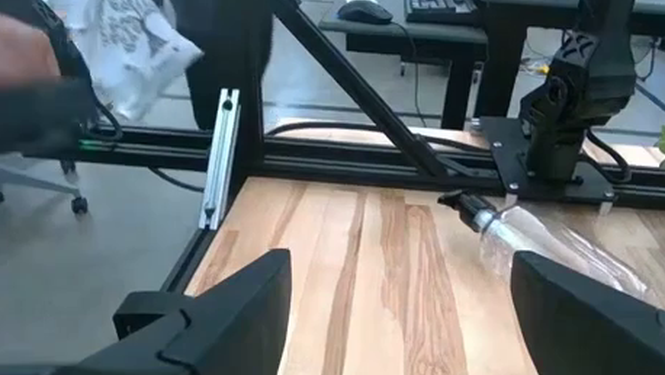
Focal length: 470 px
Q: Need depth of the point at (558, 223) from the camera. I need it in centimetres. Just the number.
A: 50.9
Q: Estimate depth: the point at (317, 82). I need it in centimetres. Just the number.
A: 318.0
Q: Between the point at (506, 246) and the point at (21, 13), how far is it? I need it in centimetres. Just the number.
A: 56.0
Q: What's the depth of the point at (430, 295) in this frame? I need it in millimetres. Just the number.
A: 414
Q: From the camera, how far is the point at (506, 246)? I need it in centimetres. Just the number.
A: 42.0
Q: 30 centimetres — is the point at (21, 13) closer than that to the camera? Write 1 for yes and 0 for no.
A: 0
